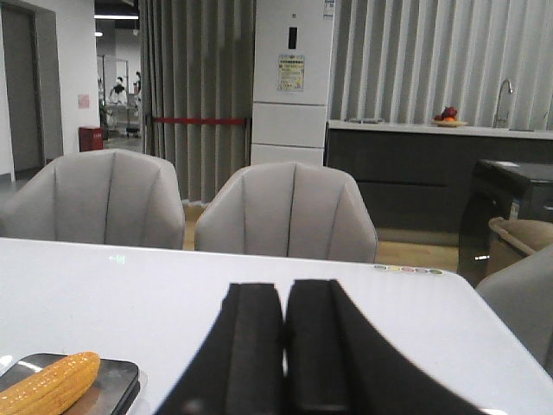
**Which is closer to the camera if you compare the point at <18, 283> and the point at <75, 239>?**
point at <18, 283>

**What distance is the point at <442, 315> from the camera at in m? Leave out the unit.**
0.695

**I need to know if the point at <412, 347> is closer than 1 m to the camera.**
yes

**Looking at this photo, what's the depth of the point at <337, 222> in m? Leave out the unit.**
1.133

